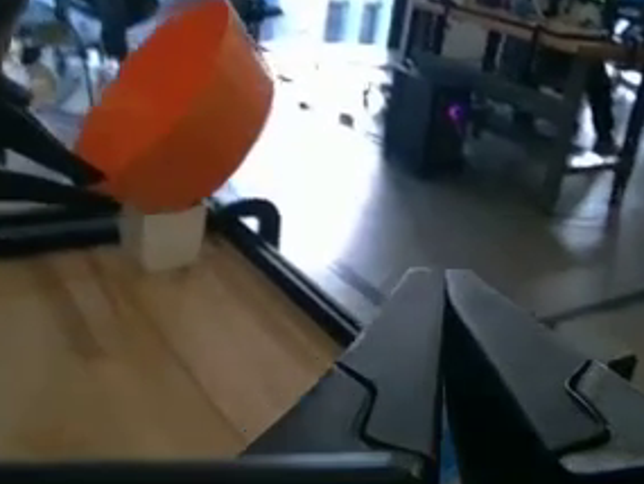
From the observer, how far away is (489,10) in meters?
3.745

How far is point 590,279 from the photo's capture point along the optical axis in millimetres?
2904

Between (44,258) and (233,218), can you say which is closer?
(44,258)

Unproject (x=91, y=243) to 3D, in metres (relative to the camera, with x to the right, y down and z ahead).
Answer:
(-0.237, 0.000, 0.788)

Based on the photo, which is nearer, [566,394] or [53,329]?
[566,394]

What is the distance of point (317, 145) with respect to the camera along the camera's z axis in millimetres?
4212

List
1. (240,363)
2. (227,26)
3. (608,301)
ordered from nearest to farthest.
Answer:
(227,26)
(240,363)
(608,301)

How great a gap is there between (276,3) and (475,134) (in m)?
1.866

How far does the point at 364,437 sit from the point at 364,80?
5.057 metres

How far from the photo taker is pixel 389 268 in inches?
111.01

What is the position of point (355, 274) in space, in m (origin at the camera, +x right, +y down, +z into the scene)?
(0.132, 0.116, 2.722)

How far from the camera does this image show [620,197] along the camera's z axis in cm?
376.7

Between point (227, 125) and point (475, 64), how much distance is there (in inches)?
151.90

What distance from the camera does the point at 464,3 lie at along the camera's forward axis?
3.903 m

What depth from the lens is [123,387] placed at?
1.877ft

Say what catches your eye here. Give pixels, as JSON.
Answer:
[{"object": "bowl", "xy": [177, 98]}]

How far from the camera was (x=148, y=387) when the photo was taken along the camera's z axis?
0.575 m
